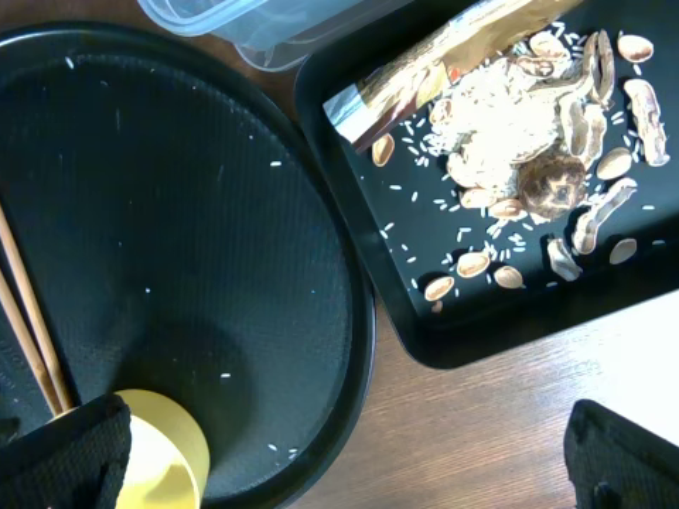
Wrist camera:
Which way is the black tray located at (200,282), left or right of the gripper jaws? Format: JSON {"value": "left"}
what's the forward distance to the black tray located at (200,282) from the fingertips along the approach axis
Measure in m. Format: JSON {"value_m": 0.201}
